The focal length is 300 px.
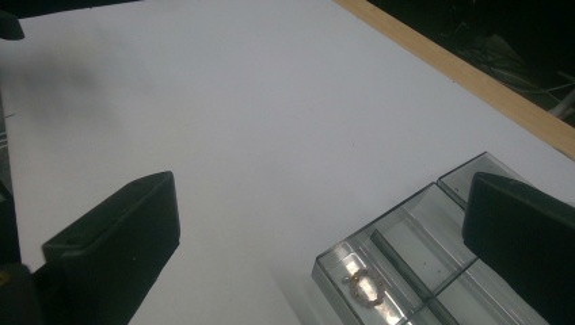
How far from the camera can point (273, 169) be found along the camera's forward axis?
11.38 inches

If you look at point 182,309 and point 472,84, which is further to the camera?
point 472,84

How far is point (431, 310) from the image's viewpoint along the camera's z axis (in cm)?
21.4

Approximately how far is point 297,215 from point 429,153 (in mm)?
166

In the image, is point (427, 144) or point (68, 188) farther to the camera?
point (427, 144)

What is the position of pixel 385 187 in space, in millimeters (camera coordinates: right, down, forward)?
(96, 25, 286)

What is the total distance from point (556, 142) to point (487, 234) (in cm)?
37.6

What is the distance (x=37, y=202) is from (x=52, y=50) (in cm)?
24.5

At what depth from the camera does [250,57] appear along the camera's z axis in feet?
1.340

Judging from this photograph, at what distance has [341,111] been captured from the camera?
13.84 inches

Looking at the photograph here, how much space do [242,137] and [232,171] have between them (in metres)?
0.046

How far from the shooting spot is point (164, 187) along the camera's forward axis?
8.0cm

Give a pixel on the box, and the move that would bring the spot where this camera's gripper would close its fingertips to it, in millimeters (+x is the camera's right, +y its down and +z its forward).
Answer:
(407, 257), offset (90, 72, 127)

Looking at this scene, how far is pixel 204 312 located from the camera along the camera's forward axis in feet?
0.677

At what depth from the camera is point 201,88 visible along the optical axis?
358 millimetres

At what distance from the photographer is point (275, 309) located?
21.1cm

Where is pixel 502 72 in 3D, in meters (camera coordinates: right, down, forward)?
(1.180, -0.493, 1.602)

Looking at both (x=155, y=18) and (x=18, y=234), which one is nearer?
(x=18, y=234)
